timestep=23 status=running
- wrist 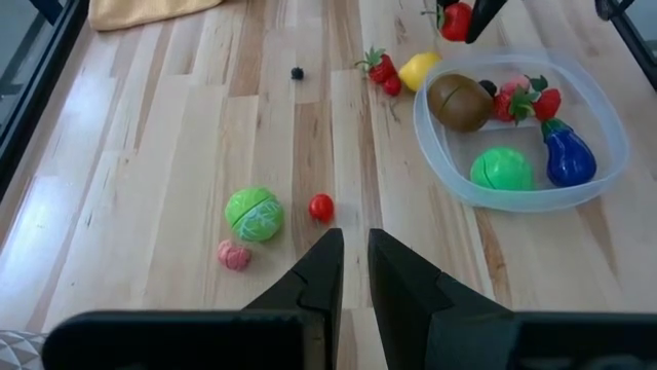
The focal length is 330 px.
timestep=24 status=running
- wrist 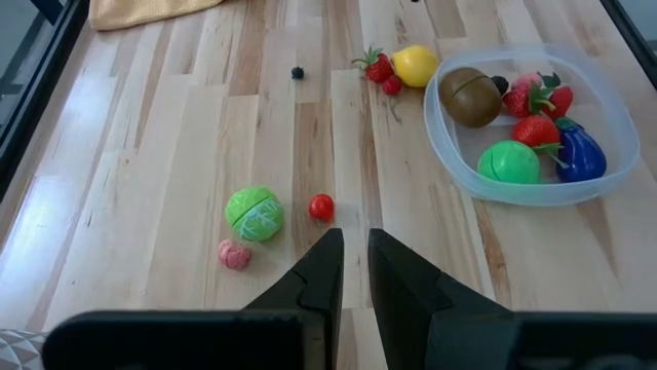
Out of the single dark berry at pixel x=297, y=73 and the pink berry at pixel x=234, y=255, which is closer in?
pink berry
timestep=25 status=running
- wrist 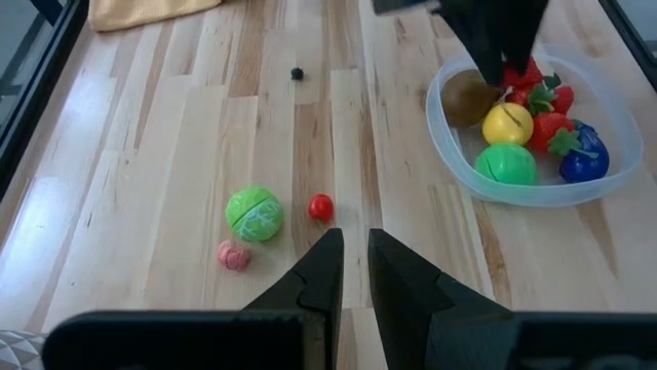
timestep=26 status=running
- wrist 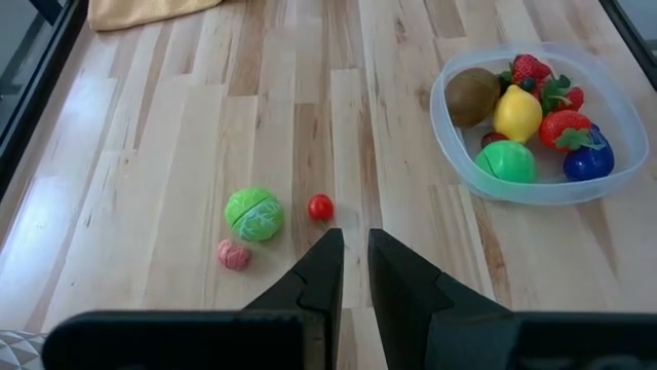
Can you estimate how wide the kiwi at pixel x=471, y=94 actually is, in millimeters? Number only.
49
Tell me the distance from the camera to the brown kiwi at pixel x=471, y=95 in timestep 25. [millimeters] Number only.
315
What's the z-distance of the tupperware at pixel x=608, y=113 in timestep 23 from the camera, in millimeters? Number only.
351
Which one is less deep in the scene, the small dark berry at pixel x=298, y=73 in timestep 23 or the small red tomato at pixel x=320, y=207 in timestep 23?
small red tomato
